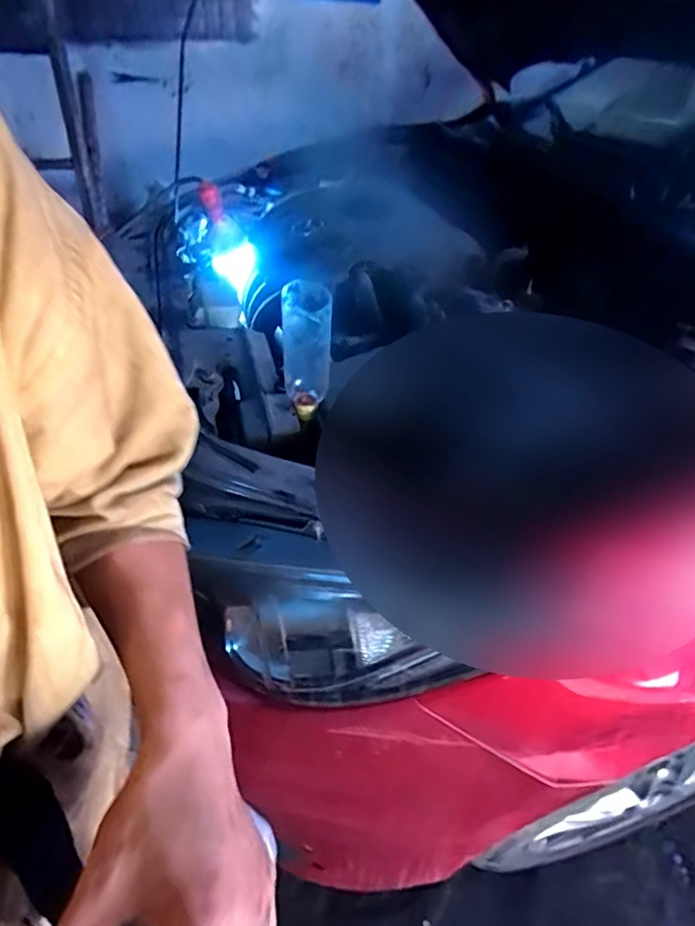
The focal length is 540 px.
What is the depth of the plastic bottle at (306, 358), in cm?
72.2
